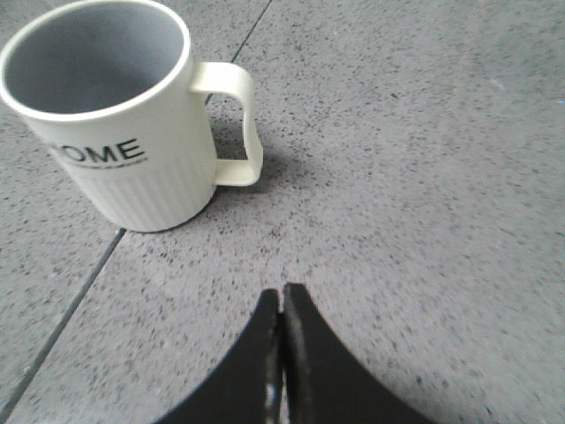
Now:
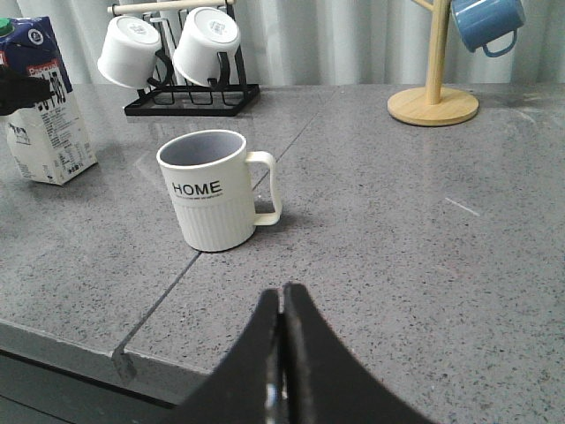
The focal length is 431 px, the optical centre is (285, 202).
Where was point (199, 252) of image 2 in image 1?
[122, 230]
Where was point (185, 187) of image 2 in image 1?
[67, 149]
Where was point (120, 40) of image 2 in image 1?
out of view
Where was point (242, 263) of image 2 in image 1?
[195, 261]
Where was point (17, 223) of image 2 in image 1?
out of view
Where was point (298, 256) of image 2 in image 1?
[291, 252]
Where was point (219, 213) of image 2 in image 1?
[145, 188]
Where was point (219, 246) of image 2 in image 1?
[153, 226]
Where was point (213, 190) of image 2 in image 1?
[126, 155]
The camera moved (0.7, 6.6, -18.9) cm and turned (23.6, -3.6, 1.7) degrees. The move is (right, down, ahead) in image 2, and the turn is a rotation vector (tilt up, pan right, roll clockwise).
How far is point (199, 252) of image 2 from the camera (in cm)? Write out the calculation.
Match in image 1: (122, 230)
Lens distortion: small
Without the rotation = (122, 230) rotated by (-23.6, 3.6, -1.7) degrees = (138, 427)
Parallax in y = 427 - 252 = 175 px
Pixels from centre = 427 - 202 = 225 px
Depth = (focal length * move down - pixels from centre * move ahead) / parallax = (431 * 6.6 - 225 * (-18.9)) / 175 = (2844.6 - (-4252.5)) / 175 = 7097.1 / 175 = 40.6 cm
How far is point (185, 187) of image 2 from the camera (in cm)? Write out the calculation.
Match in image 1: (67, 149)
Lens distortion: small
Without the rotation = (67, 149) rotated by (-23.6, 3.6, -1.7) degrees = (94, 336)
Parallax in y = 336 - 187 = 149 px
Pixels from centre = 336 - 202 = 134 px
Depth = (focal length * move down - pixels from centre * move ahead) / parallax = (431 * 6.6 - 134 * (-18.9)) / 149 = (2844.6 - (-2532.6)) / 149 = 5377.2 / 149 = 36.1 cm
